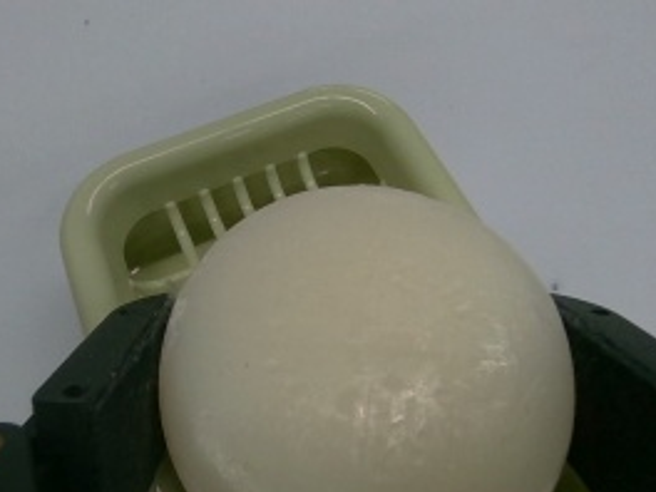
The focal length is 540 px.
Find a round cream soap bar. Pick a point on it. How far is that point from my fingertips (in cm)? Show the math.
Where the fingertips would meet: pixel (344, 334), depth ≈ 11.4 cm
Round cream soap bar: pixel (366, 373), depth ≈ 7.1 cm
Forward = object depth - fingertip depth = 7.1 - 11.4 = -4.3 cm
Right of the fingertips ≈ -0.1 cm
Down from the fingertips ≈ 0.3 cm
Distance = sqrt(forward^2 + right^2 + down^2) = sqrt((-4.3)^2 + (-0.1)^2 + 0.3^2) = 4.3 cm
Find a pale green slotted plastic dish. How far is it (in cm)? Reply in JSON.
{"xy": [329, 137], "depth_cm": 13.3}
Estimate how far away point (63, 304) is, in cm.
14.5
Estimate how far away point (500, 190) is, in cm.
15.6
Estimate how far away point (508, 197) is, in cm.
15.5
